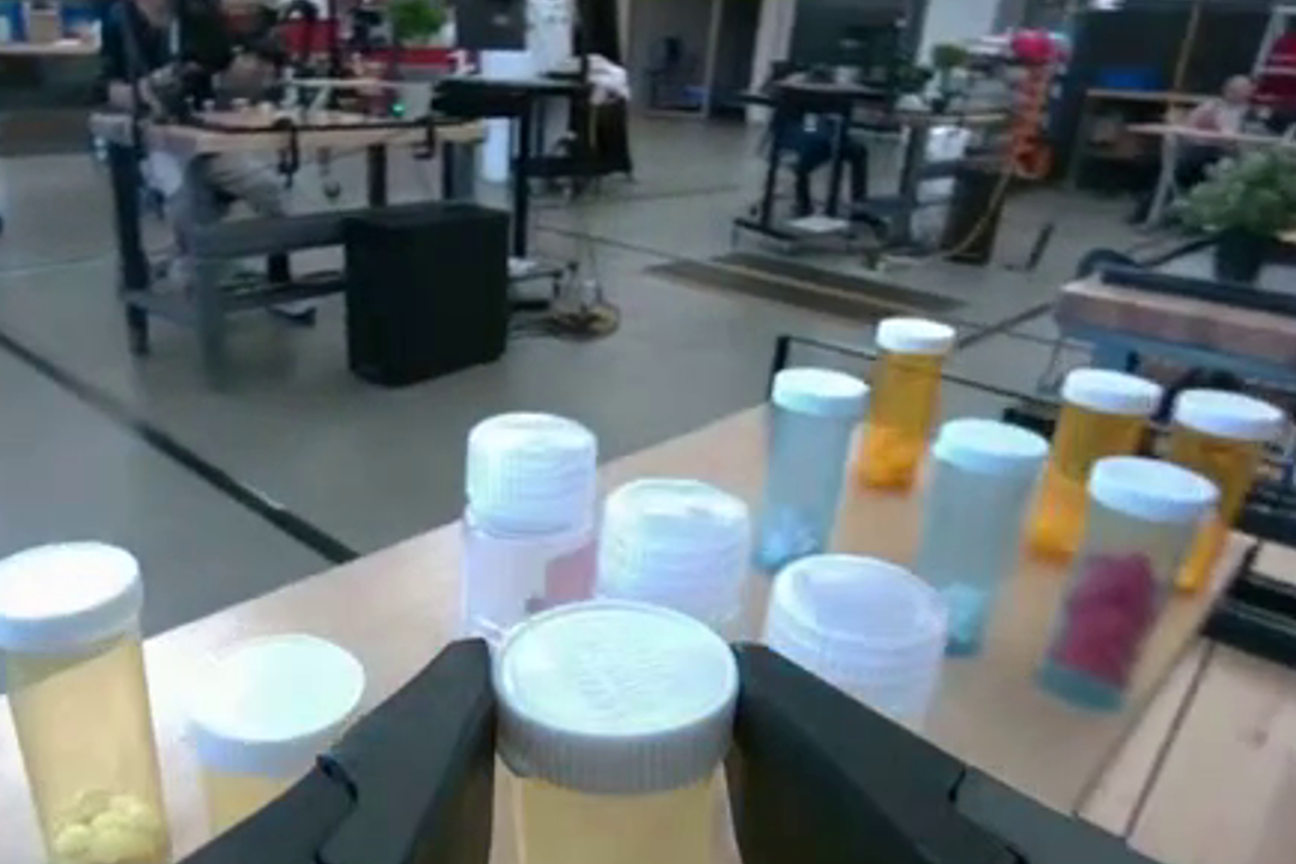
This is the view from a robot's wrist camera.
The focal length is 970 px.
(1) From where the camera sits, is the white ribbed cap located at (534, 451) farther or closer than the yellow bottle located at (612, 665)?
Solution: farther
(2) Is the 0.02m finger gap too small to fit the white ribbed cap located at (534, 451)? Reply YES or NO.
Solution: YES
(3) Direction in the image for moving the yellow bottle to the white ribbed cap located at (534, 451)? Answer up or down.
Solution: up
